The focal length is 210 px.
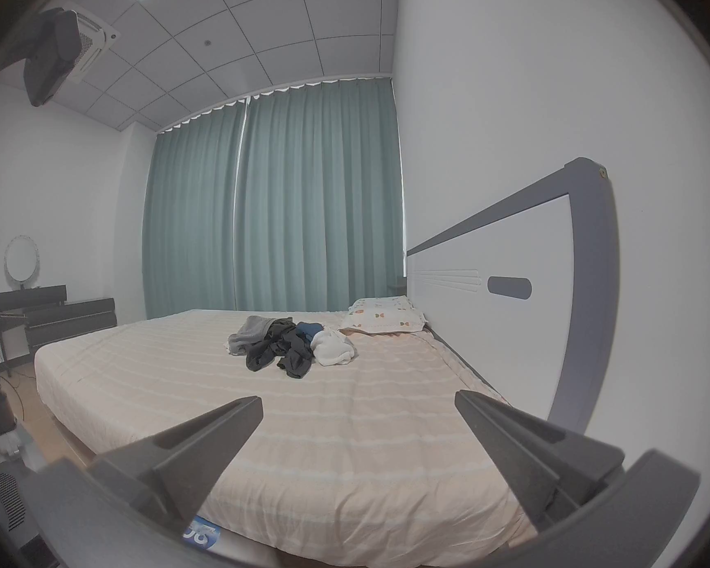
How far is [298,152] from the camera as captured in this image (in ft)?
6.289

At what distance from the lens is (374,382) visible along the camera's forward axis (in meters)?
0.551

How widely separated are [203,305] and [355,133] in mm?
2452

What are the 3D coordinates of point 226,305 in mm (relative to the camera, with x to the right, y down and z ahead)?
(-1384, 223, 2052)

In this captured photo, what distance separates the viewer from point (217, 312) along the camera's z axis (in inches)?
63.88

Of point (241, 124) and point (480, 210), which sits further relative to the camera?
point (241, 124)

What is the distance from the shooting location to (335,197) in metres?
1.926

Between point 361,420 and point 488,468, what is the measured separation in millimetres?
253

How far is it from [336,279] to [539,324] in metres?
1.754

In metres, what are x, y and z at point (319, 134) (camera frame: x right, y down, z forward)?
(-0.360, -1.532, 1.895)

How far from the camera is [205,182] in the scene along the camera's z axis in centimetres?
199.8

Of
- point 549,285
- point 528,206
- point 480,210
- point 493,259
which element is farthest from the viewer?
point 480,210

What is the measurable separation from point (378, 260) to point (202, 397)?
172.2 cm

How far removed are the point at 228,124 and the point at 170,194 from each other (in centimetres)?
114.2

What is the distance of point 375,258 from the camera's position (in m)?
1.957

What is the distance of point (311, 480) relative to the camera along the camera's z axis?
9.53 inches

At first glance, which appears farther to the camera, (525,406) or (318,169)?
(318,169)

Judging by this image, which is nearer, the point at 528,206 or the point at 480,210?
the point at 528,206

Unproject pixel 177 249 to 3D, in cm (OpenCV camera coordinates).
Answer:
(-212.8, -43.7, 206.5)

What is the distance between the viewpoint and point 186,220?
2.038 metres

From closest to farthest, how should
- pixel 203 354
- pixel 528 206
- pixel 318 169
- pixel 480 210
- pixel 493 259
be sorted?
1. pixel 528 206
2. pixel 493 259
3. pixel 480 210
4. pixel 203 354
5. pixel 318 169

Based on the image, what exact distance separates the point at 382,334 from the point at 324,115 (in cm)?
226.2

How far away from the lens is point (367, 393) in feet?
1.625
